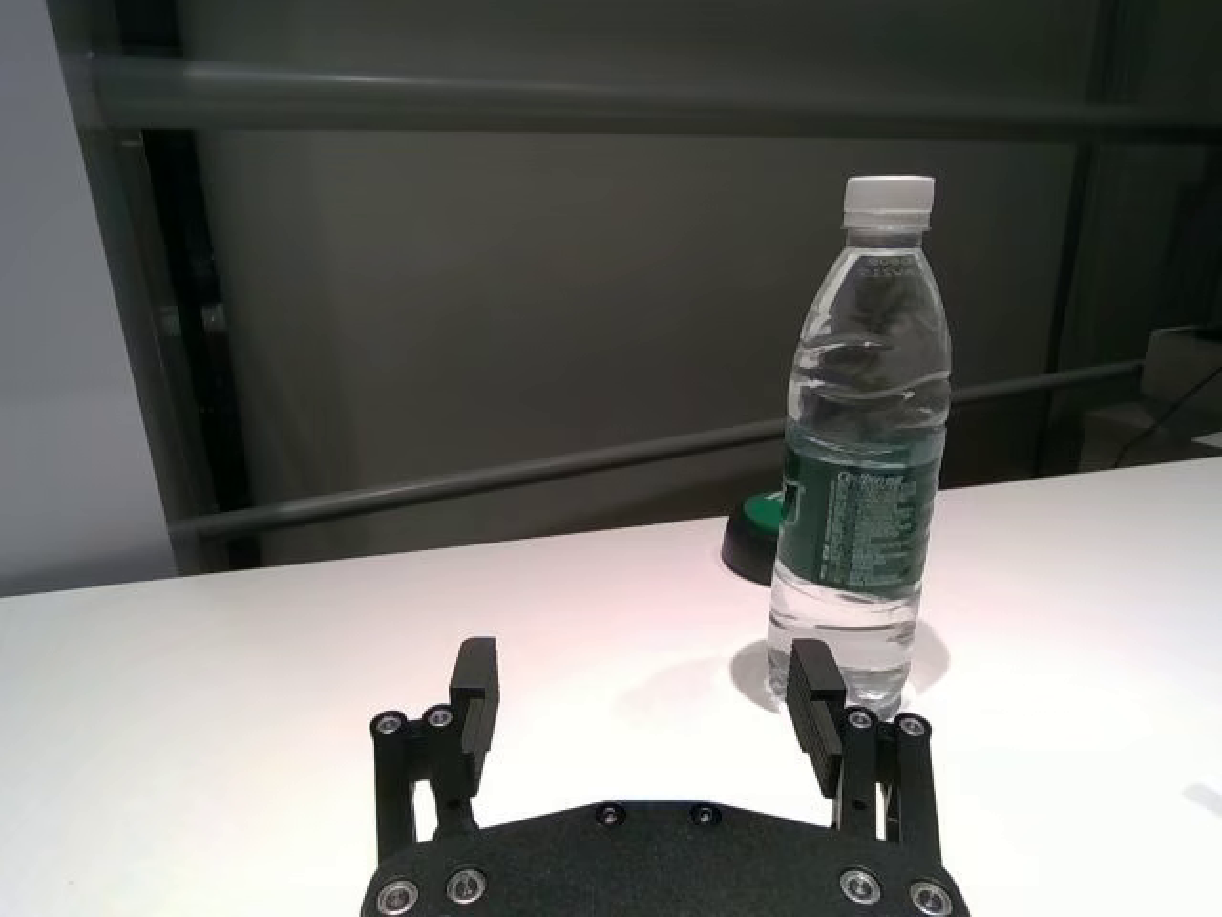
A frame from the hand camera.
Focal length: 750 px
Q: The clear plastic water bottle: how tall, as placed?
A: roughly 21.4 cm
